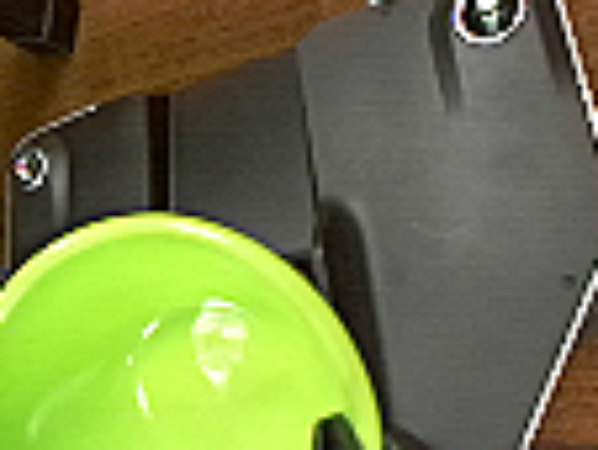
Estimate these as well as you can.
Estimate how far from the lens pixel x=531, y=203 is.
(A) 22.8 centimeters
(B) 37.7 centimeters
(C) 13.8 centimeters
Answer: (B) 37.7 centimeters
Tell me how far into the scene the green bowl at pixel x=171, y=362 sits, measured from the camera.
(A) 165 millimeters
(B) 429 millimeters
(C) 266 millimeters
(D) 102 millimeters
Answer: (A) 165 millimeters
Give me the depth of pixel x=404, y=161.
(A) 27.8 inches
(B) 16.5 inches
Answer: (B) 16.5 inches
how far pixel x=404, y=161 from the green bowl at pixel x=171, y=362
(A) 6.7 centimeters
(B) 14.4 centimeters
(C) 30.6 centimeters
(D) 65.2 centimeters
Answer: (C) 30.6 centimeters
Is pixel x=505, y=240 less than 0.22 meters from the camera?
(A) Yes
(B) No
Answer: (B) No
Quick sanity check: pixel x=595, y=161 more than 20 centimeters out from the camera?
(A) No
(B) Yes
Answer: (B) Yes
